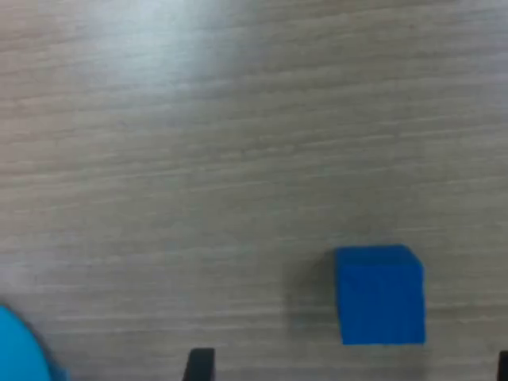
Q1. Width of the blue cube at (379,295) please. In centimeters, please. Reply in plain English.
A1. In reality, the blue cube at (379,295) is 2.6 centimeters wide.

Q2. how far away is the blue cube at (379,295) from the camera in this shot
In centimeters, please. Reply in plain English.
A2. The blue cube at (379,295) lies at roughly 15.0 centimeters from the camera.

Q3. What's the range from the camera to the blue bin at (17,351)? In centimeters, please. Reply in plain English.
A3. The blue bin at (17,351) appears at a camera distance of 18.1 centimeters.

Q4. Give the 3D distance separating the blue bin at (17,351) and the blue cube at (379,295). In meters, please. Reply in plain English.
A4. Going straight from the blue bin at (17,351) to the blue cube at (379,295) covers 0.133 meters.

